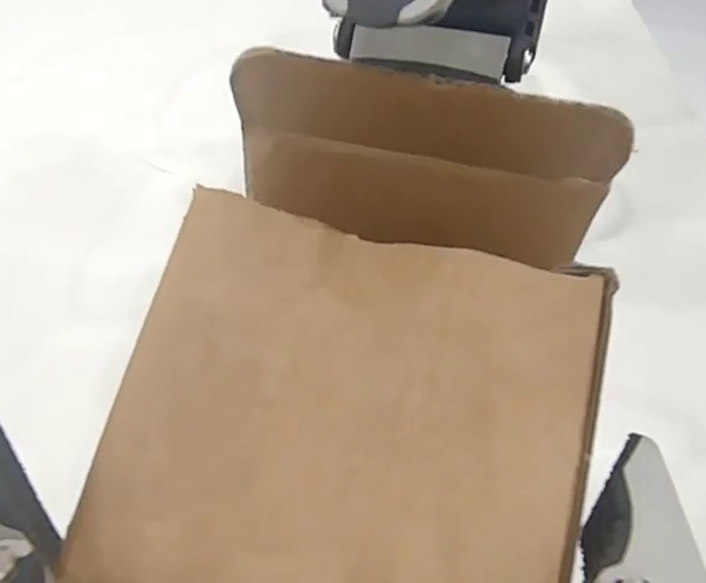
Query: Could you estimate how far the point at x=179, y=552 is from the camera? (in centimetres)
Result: 9.3 centimetres.
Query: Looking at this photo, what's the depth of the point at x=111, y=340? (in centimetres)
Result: 21.8 centimetres.
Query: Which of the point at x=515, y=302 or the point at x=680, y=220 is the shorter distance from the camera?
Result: The point at x=515, y=302.
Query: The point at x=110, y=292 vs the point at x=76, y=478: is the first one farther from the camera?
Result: Yes.
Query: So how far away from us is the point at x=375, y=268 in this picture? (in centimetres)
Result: 12.4 centimetres.
